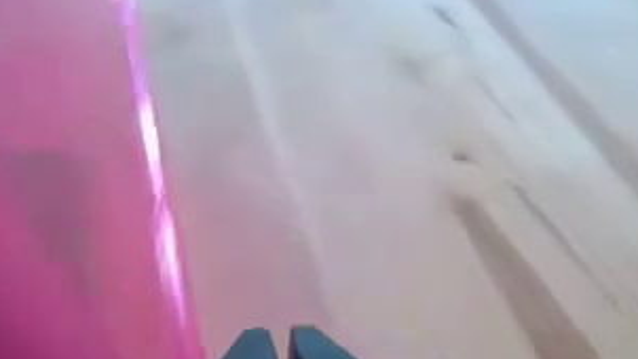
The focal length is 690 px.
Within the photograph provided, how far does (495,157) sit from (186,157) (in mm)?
112

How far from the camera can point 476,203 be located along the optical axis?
218 millimetres

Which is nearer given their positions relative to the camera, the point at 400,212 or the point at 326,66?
the point at 400,212

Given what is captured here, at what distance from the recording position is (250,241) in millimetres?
227

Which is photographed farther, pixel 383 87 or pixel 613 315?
pixel 383 87

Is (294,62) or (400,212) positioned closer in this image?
(400,212)

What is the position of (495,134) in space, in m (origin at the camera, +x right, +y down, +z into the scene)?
(0.056, -0.014, 0.236)

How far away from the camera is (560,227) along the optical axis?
205 millimetres

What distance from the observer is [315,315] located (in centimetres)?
20.1

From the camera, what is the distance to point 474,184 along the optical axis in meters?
0.223

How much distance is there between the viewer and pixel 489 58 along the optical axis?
0.862 feet

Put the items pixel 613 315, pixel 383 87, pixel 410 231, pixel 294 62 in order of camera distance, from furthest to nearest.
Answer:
1. pixel 294 62
2. pixel 383 87
3. pixel 410 231
4. pixel 613 315

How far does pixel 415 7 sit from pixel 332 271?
13.3cm

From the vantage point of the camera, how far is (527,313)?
18.8 cm

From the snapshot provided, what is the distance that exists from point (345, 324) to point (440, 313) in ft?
0.086

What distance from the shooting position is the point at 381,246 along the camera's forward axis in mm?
214

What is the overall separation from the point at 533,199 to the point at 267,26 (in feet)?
0.492

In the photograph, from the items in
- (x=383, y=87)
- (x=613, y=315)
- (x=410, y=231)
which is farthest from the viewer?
(x=383, y=87)

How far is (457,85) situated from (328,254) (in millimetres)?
82

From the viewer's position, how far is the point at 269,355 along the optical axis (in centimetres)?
9.1

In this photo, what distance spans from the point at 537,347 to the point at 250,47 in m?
0.181

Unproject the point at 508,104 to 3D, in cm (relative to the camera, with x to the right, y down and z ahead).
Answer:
(6.2, -2.4, 24.4)

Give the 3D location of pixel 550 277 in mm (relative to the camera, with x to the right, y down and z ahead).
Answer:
(61, 27, 195)
